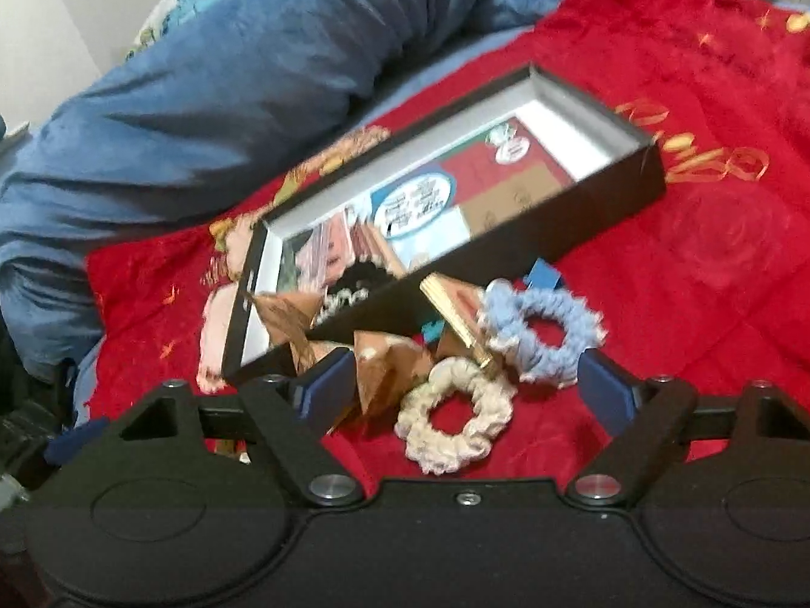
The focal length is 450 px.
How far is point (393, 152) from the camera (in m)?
0.433
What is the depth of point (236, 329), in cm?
31.5
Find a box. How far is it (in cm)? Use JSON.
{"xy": [515, 173], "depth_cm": 34.8}
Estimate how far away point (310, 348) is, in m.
0.249
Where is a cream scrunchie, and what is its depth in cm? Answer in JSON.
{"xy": [441, 452], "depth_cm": 20.0}
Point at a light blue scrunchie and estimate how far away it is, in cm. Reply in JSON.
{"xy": [505, 313], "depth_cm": 20.6}
